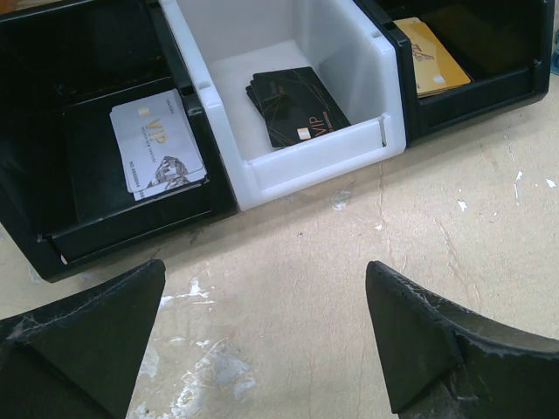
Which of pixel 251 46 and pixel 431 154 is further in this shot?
pixel 251 46

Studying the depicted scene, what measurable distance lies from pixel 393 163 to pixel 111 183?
215 millimetres

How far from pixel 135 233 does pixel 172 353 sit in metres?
0.076

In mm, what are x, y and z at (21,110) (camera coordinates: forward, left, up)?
(225, 176, 69)

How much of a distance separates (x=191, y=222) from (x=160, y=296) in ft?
0.237

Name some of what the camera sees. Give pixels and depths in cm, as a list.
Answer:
- three-bin plastic tray (306,161): 21.6 cm

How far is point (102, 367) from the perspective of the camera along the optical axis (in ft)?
0.316

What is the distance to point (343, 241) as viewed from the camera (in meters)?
0.233

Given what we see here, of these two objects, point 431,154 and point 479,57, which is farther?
point 479,57

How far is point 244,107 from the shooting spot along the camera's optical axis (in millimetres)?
286

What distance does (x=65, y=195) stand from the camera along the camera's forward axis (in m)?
0.240

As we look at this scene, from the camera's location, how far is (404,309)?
0.102 metres

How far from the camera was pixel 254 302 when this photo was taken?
217 millimetres

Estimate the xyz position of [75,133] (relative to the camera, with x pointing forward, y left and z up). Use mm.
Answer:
(276, 171, 64)

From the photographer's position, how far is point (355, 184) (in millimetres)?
254

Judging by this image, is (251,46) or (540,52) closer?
(540,52)

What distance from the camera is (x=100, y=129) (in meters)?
0.278

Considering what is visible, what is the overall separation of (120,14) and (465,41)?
281 millimetres
